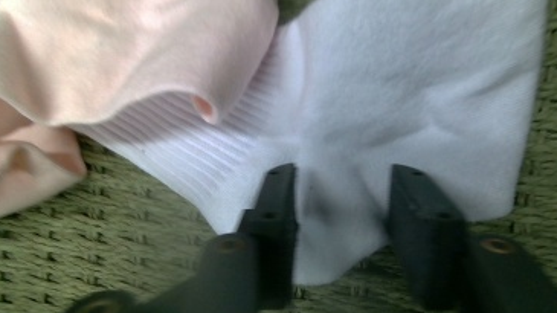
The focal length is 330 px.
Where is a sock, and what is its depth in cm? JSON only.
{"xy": [394, 83], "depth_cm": 8.0}
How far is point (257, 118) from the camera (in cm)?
11.5
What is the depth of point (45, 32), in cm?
11.2
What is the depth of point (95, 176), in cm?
15.0
